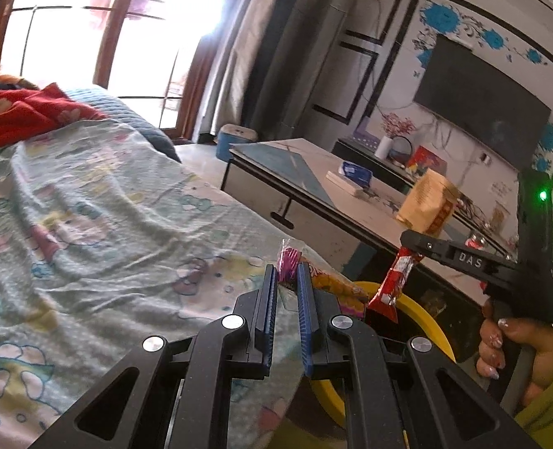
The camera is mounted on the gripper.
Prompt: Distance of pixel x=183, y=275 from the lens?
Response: I'd estimate 0.230m.

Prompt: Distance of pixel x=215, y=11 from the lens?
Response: I'd estimate 1.421m.

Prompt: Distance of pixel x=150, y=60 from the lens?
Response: I'd estimate 1.388m.

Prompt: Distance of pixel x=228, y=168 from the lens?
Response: I'd estimate 1.007m.

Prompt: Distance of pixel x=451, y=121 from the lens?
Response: I'd estimate 1.688m.

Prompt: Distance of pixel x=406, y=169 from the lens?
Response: I'd estimate 1.992m.

